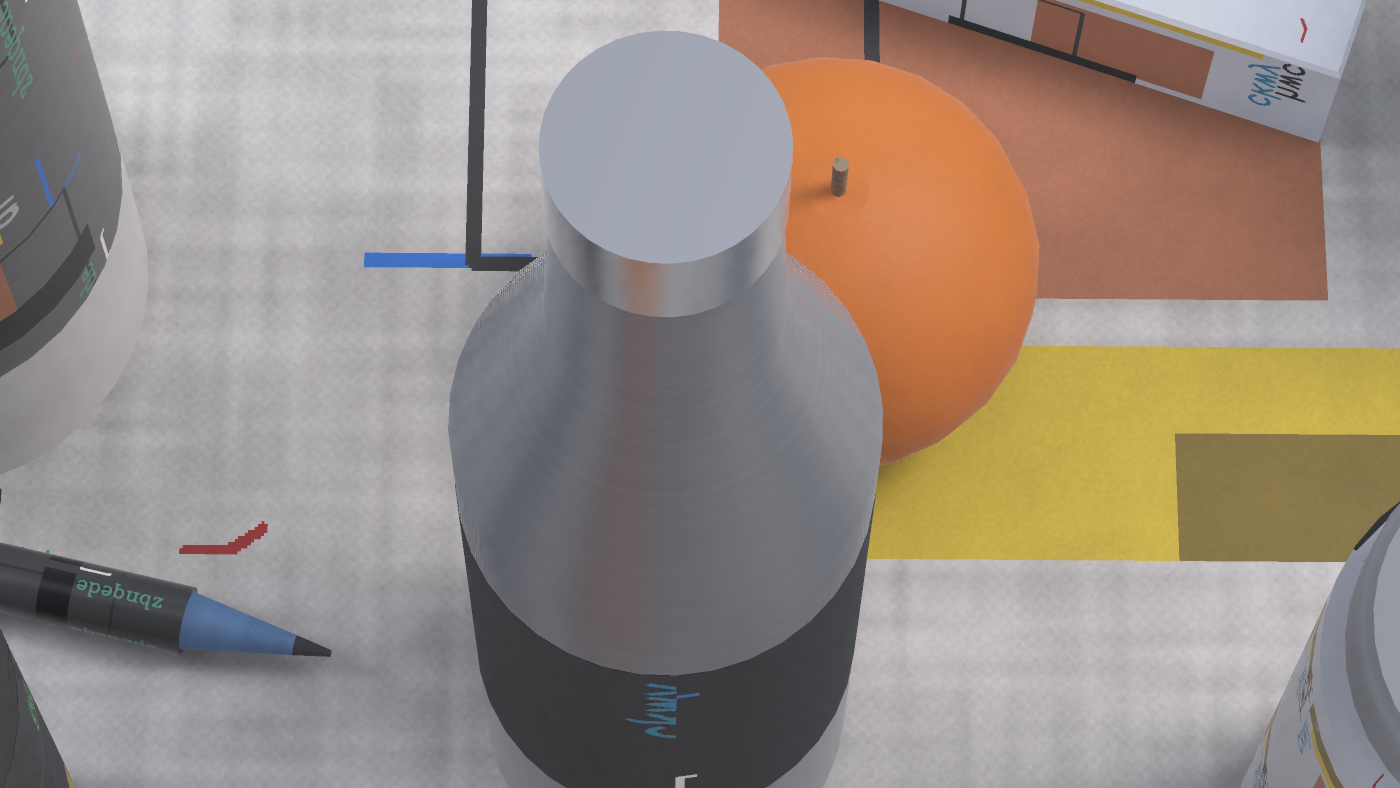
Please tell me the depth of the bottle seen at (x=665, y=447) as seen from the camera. 0.561 m
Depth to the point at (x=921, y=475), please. 0.744 m
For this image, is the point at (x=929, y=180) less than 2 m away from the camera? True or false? true
